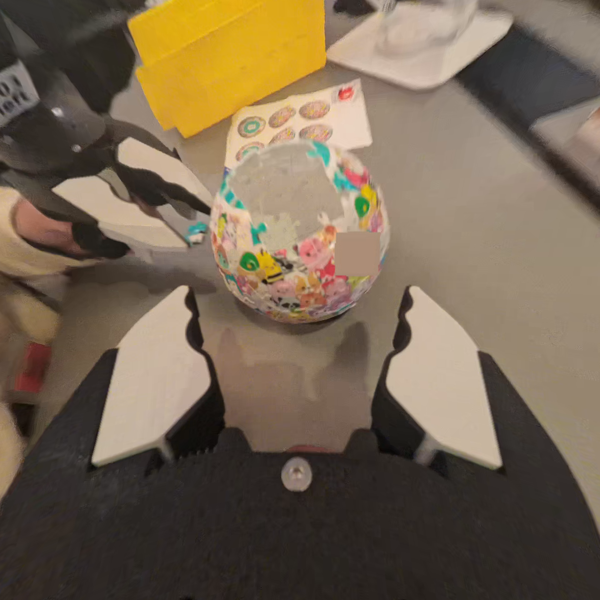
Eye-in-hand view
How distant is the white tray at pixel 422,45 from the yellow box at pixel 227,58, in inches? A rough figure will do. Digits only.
11
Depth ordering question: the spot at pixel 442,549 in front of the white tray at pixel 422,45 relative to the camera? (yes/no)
yes
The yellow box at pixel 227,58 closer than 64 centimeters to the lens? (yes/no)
yes
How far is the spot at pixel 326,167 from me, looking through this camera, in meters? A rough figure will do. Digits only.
0.14
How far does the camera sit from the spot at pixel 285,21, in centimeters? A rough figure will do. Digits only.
35
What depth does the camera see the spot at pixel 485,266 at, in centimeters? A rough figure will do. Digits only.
22
